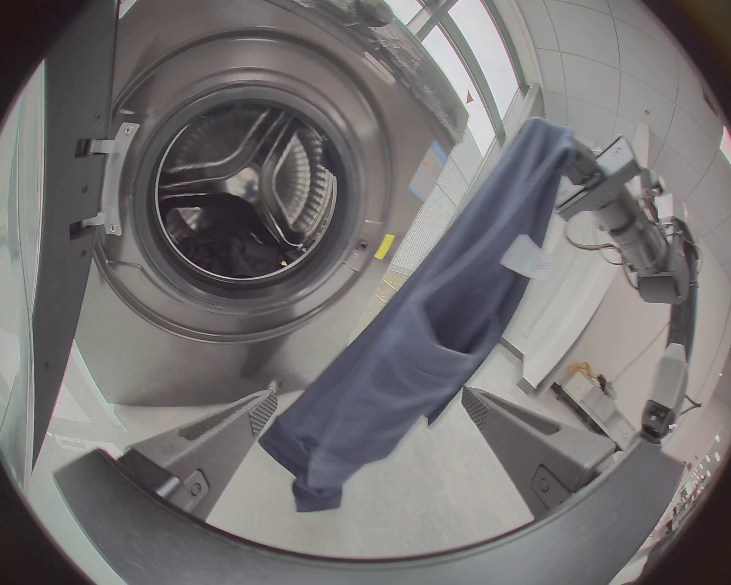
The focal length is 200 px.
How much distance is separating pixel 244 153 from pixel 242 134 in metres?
0.048

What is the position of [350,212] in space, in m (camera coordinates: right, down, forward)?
(-0.026, -0.129, 0.310)

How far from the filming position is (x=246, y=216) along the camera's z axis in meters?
0.448

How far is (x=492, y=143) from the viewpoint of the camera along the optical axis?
1539 millimetres

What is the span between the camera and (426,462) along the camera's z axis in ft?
1.568

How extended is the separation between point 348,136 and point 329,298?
28.5cm

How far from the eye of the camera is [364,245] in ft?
1.209

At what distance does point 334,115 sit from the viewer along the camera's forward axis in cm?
20.9

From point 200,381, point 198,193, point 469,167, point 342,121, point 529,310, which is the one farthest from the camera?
point 529,310

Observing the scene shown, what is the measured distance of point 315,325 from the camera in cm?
40.6

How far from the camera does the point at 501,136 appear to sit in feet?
4.783

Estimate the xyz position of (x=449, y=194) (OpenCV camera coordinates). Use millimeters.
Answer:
(774, -896, 1638)

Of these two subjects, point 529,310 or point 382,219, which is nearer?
point 382,219

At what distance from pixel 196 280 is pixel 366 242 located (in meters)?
0.302

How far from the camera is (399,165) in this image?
301 millimetres

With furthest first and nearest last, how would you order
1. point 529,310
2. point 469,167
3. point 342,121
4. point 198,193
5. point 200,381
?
point 529,310
point 469,167
point 198,193
point 200,381
point 342,121

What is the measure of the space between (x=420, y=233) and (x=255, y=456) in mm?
1790

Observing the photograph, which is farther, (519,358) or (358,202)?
(519,358)

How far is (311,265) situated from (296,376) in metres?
0.299

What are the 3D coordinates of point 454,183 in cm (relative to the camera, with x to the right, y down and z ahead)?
(81.7, -99.4, 158.5)

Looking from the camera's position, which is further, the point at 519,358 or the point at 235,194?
the point at 519,358

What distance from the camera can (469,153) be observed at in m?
1.460
